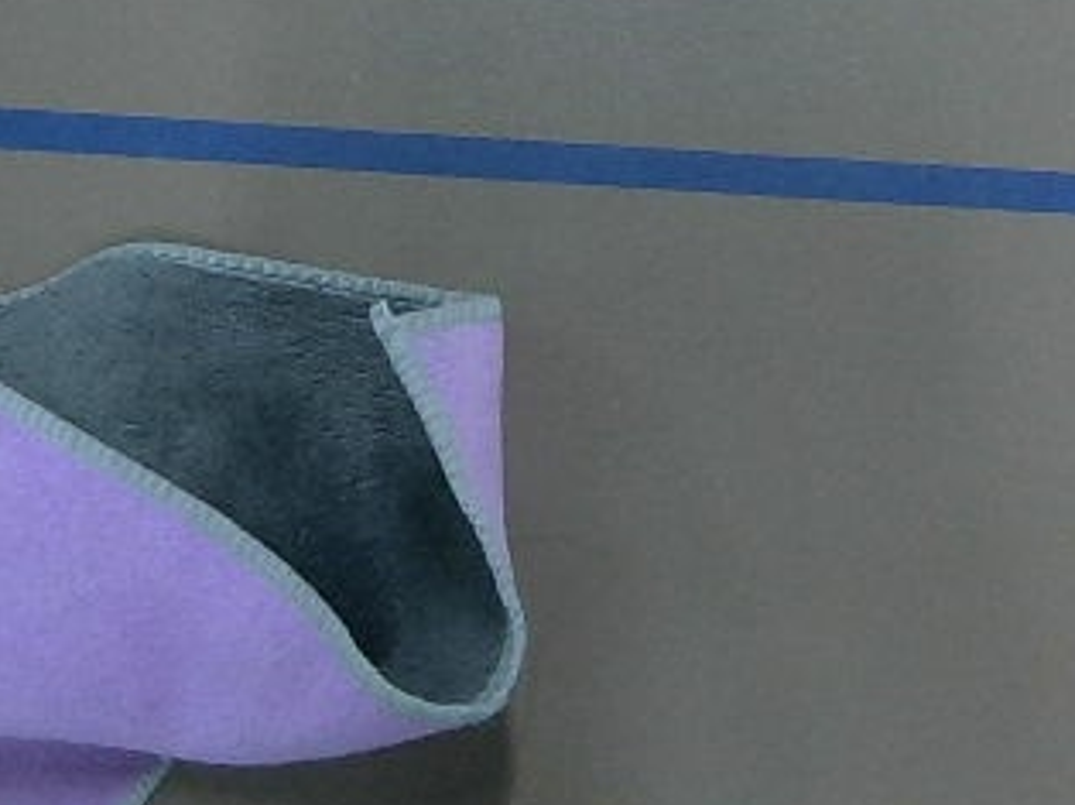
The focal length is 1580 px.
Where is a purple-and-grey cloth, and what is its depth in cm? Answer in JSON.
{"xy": [124, 518], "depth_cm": 32.5}
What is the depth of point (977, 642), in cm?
36.4
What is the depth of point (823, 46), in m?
0.39
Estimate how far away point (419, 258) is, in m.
0.38
